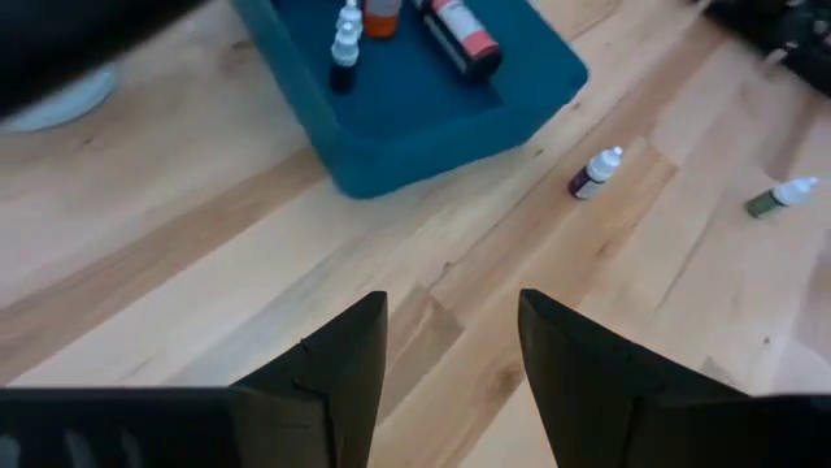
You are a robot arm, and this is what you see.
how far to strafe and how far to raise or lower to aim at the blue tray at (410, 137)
Left: 1 cm and up: 3 cm
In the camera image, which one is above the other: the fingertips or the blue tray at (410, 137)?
The blue tray at (410, 137)
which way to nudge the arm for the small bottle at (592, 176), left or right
Right
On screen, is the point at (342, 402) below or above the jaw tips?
Below
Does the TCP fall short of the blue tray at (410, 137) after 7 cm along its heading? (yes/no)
Yes
